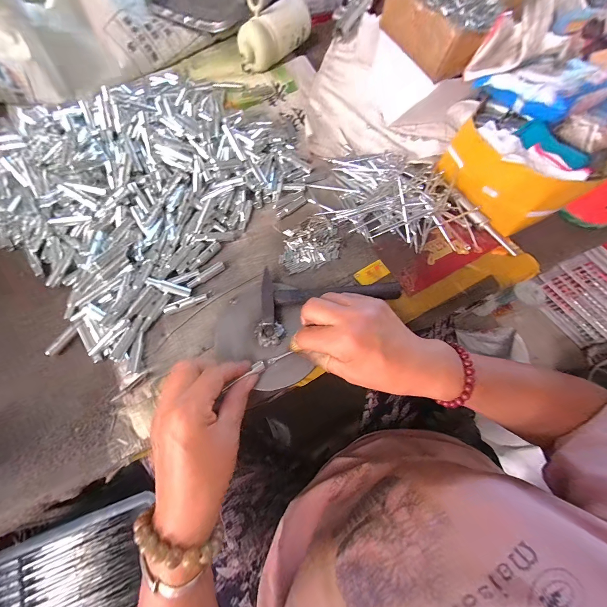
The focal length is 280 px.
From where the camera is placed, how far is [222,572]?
37.9cm

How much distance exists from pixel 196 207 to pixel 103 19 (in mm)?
370

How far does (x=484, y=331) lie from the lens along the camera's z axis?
0.857 metres

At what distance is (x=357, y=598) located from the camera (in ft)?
0.714

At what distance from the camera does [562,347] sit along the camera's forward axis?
104.4 cm

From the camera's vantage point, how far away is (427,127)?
0.507m

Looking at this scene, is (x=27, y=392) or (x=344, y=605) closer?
(x=344, y=605)

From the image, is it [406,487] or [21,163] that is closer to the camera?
[406,487]

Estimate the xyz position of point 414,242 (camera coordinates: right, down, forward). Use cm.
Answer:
(15.4, -8.6, 38.6)

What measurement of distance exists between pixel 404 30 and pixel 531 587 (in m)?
0.595

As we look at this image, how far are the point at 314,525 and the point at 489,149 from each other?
1.669 ft

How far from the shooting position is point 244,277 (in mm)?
359

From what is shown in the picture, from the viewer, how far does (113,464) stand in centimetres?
27.7

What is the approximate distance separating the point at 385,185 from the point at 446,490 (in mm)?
378

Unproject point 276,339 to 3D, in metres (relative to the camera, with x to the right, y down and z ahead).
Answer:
(-0.032, 0.042, 0.321)

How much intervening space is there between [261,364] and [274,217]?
216 mm

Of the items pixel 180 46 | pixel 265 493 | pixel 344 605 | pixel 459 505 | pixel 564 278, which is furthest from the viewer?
pixel 564 278

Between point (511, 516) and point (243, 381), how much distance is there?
0.824ft

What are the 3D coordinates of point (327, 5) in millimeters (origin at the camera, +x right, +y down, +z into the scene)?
(48, -596, 553)

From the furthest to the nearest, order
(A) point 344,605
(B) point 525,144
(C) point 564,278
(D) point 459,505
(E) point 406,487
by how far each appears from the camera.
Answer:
(C) point 564,278
(B) point 525,144
(E) point 406,487
(D) point 459,505
(A) point 344,605

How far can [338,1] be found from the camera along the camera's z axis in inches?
21.55

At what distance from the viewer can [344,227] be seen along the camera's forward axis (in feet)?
1.306
